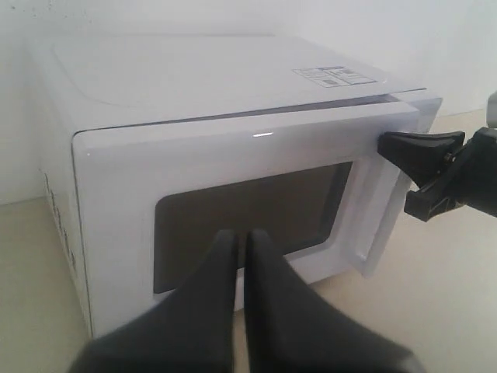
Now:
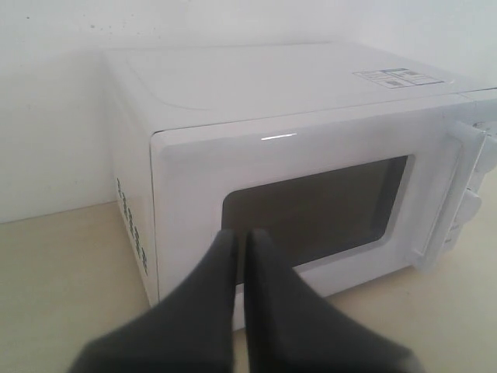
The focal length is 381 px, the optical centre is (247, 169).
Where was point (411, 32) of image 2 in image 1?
[350, 28]
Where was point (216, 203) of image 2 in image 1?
[147, 208]
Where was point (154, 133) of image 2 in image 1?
[75, 133]
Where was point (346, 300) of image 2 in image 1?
hidden
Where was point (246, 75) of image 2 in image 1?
[183, 69]
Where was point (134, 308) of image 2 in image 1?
[64, 311]
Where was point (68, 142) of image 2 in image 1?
out of view
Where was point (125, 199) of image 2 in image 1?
[53, 196]
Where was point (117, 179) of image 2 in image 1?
[45, 174]
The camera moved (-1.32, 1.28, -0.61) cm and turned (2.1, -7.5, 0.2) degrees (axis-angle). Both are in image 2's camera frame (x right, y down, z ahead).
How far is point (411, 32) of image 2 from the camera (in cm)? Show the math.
Match in image 1: (350, 28)
Lens distortion: small
Corrected for the turn = (350, 28) rotated by (-2.1, 7.5, -0.2) degrees = (404, 37)
Parallax in x = 404 - 411 = -7 px, too small to triangulate
Estimated depth ≈ 69.7 cm
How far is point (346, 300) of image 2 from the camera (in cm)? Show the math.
Match in image 1: hidden, so can't triangulate
Estimated depth ≈ 48.6 cm
